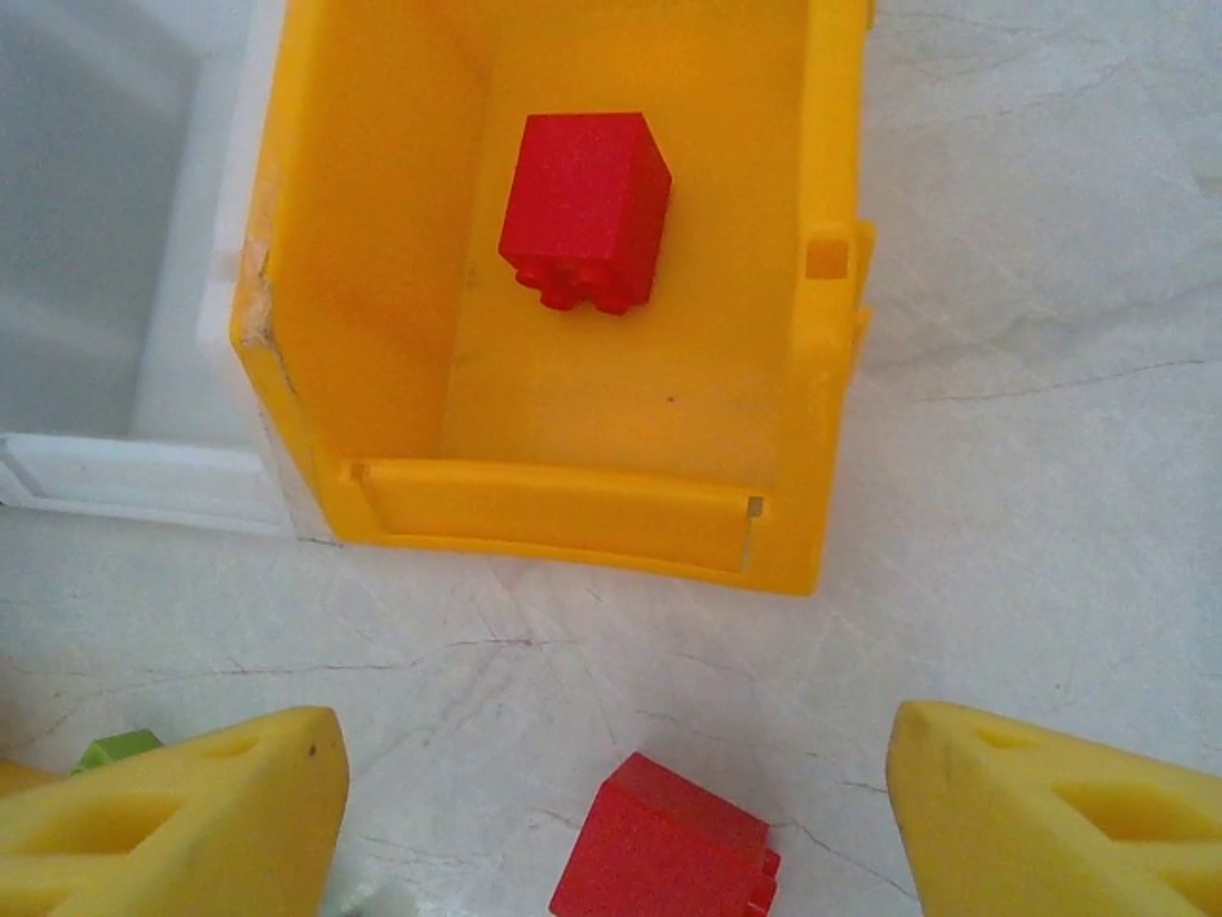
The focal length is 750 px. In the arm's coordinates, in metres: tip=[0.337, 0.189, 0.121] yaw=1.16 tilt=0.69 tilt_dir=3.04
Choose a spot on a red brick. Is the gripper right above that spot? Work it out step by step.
Red brick: at (663, 845)
Spot straight below the gripper: (716, 672)
Gap right in the image ≈ -0.009 m
Gap up in the image ≈ -0.034 m
Image right, in the arm's axes = (cos(yaw), sin(yaw)) = (cos(1.16), sin(1.16)) = (0.399, 0.917)
Image up, in the arm's axes = (-sin(yaw), cos(yaw)) = (-0.917, 0.399)
Move = gap right * image right + gap up * image up = -0.009 * (0.399, 0.917) + (-0.034) * (-0.917, 0.399) = (0.028, -0.022) m
Target = tip + move = (0.337, 0.189) + (0.028, -0.022) = (0.365, 0.167) m
Length of the move = sqrt(0.028^2 + (-0.022)^2) = 0.036 m
Lined up (within 0.02 m)? 0.036 >= 0.02, so no
